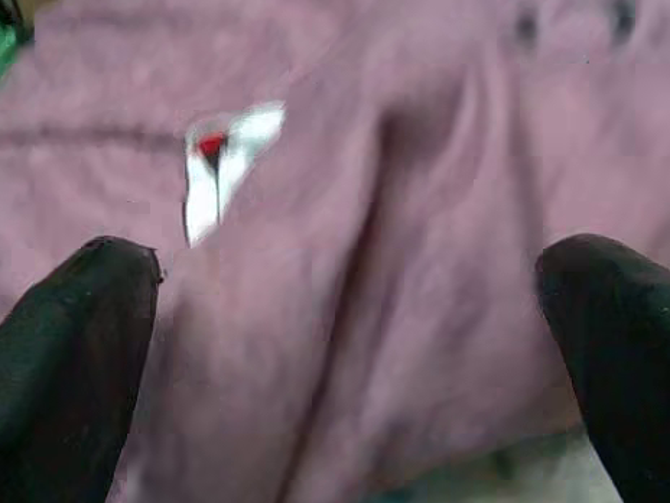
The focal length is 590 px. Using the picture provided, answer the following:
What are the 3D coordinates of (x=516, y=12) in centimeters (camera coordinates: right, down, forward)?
(4.9, -6.5, 15.9)

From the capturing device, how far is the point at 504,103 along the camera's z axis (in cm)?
12.4

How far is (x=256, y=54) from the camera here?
239mm

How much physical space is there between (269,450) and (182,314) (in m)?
0.027

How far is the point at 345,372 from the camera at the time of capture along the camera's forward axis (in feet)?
0.353

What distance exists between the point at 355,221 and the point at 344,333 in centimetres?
2.0

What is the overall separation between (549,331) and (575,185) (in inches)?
1.10

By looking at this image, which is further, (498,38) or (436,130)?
(498,38)

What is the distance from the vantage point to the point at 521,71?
132 millimetres

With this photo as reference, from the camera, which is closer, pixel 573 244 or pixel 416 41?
pixel 573 244

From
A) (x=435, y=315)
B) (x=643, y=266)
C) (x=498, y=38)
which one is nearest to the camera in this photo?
(x=643, y=266)

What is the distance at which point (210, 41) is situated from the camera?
25.5cm

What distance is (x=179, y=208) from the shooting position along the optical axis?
0.648 ft

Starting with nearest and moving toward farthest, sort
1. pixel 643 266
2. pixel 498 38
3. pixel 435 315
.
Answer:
1. pixel 643 266
2. pixel 435 315
3. pixel 498 38

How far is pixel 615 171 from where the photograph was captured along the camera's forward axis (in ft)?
0.374

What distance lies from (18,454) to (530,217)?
8.9 centimetres

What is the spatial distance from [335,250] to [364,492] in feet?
0.152

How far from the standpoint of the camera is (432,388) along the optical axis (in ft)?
0.351

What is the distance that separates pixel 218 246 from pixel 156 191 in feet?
0.344

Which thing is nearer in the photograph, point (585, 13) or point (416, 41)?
point (416, 41)

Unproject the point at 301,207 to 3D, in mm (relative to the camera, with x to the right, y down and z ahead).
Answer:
(-6, -8, 107)

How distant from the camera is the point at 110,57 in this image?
0.274 meters

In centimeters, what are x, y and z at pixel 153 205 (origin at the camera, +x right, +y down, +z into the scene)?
(-6.2, -1.5, 19.9)
